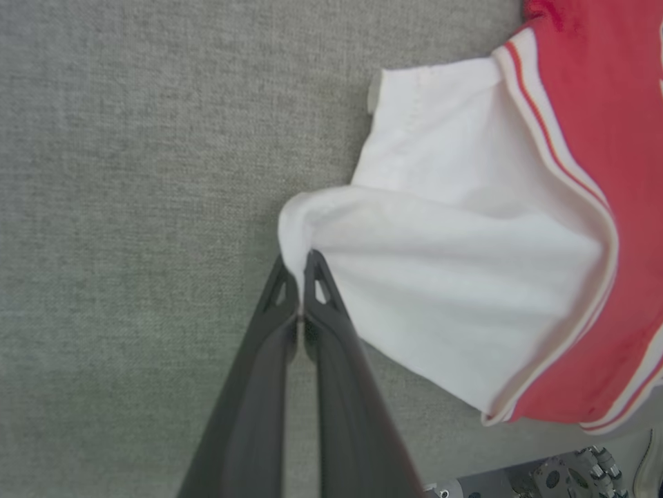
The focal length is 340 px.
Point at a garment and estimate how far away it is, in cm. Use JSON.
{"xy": [521, 236], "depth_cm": 11.5}
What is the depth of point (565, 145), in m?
0.12
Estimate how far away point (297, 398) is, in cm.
12.4
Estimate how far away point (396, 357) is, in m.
0.13
